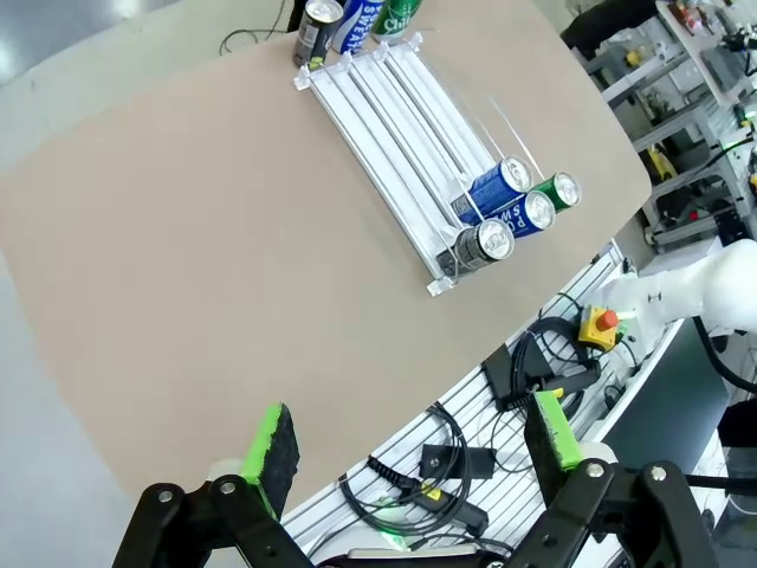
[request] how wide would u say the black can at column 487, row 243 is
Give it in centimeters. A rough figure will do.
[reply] About 5 centimeters across.
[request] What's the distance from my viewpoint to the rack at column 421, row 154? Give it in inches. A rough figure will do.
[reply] Its depth is about 25 inches.
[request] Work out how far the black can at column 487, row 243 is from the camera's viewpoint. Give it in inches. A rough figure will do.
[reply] Somewhere near 20 inches.
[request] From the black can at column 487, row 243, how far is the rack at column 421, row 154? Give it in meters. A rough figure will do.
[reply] That's roughly 0.21 meters.
